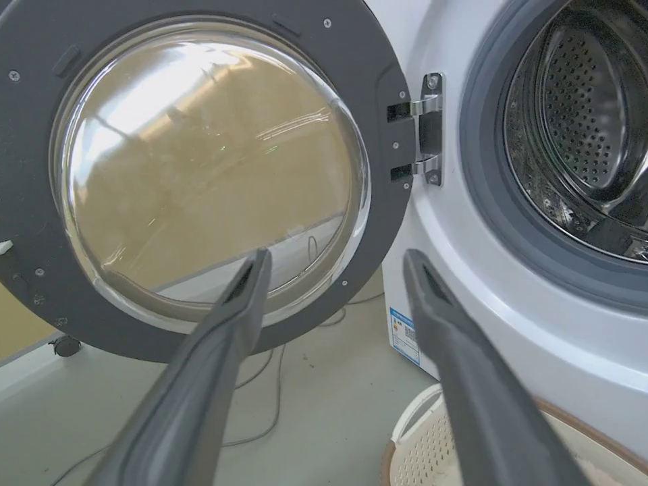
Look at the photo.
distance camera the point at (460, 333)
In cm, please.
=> 7.5cm
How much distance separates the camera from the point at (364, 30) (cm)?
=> 32.4cm
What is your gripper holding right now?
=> Nothing, it's empty
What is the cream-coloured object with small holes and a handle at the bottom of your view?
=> A laundry basket
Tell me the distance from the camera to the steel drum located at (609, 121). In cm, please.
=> 55.1cm
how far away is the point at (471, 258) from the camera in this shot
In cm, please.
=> 45.0cm
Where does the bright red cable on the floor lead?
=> The cable on the floor is grey, not red
